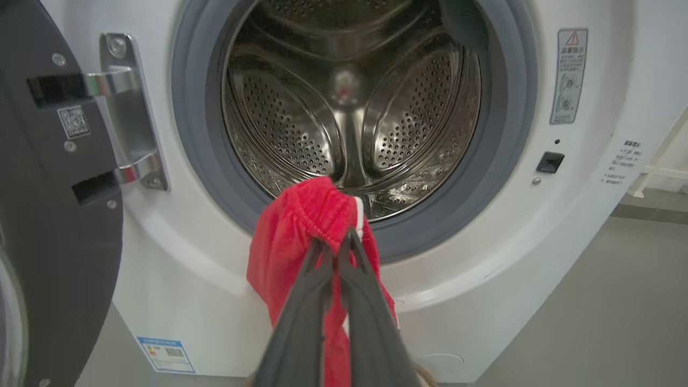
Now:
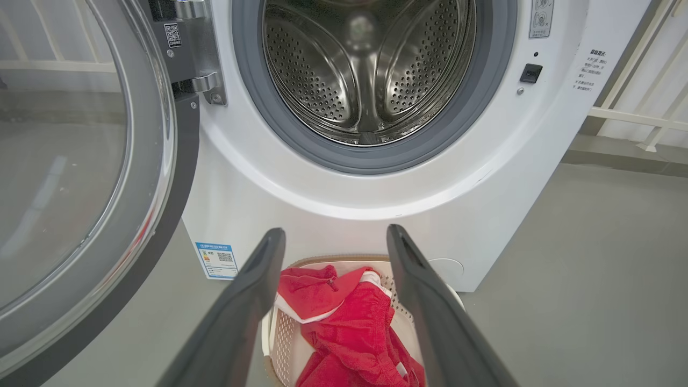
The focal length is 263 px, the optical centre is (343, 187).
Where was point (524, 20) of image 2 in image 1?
[545, 104]
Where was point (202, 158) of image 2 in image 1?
[133, 253]
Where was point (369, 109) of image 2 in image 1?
[355, 164]
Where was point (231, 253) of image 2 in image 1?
[182, 349]
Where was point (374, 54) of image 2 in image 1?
[361, 109]
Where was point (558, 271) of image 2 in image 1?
[565, 351]
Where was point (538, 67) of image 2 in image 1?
[559, 156]
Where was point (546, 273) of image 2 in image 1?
[553, 355]
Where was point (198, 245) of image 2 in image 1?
[140, 339]
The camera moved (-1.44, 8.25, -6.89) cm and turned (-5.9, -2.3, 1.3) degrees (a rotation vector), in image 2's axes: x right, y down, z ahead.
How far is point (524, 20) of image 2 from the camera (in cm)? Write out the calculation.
Match in image 1: (545, 104)
Lens distortion: too large to triangulate
Estimated depth ≈ 27.6 cm
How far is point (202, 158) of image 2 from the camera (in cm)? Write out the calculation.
Match in image 1: (133, 253)
Lens distortion: small
Corrected for the turn = (133, 253) rotated by (5.9, 2.3, -1.3) degrees = (155, 228)
Parallax in y = 228 - 158 = 70 px
Pixels from centre = 228 - 187 = 41 px
Depth = (focal length * move down - pixels from centre * move ahead) / parallax = (263 * 8.25 - 41 * (-6.89)) / 70 = (2169.75 - (-282.49)) / 70 = 2452.24 / 70 = 35.0 cm
